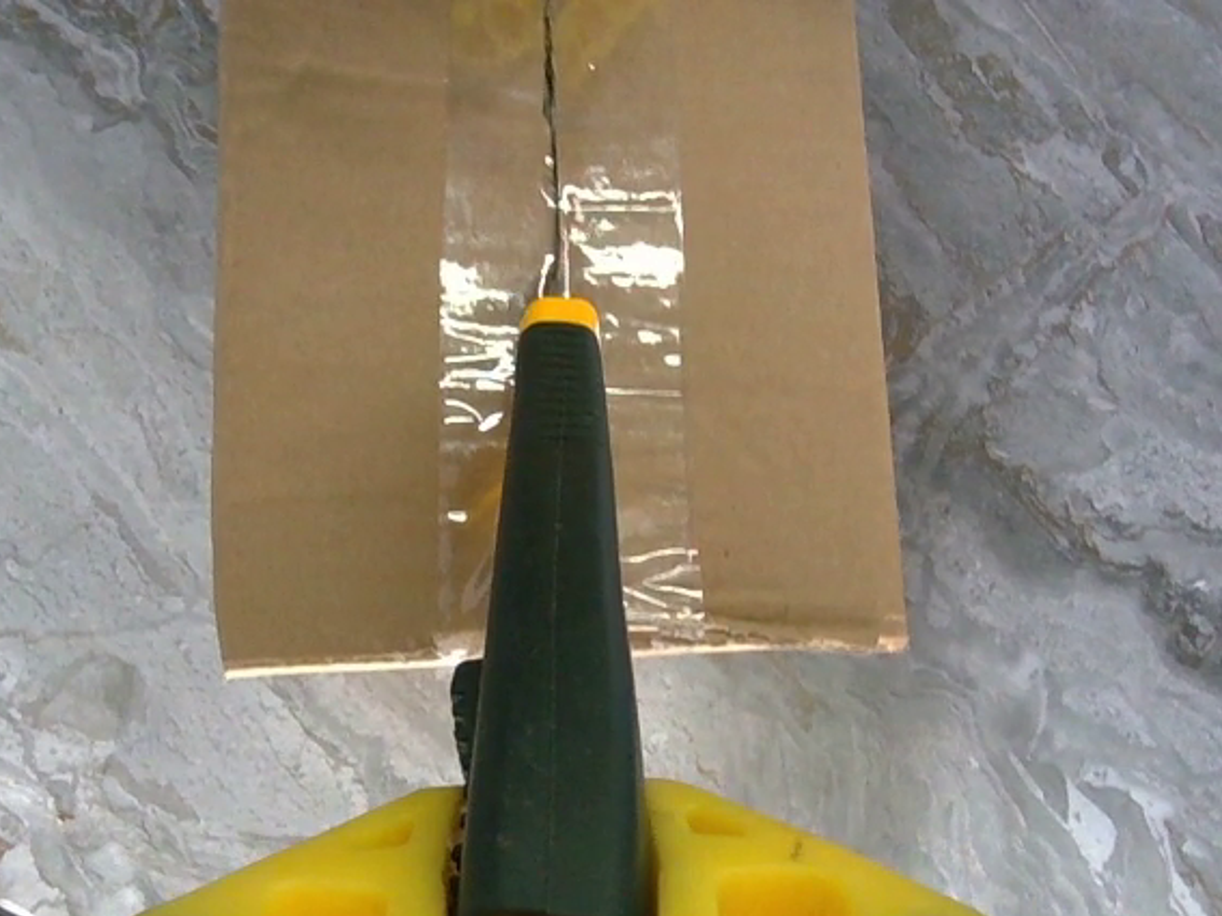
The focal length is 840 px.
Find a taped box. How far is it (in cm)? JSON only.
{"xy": [391, 184], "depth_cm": 15.8}
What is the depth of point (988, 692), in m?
0.347
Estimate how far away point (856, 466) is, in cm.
15.9
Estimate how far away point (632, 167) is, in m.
0.161
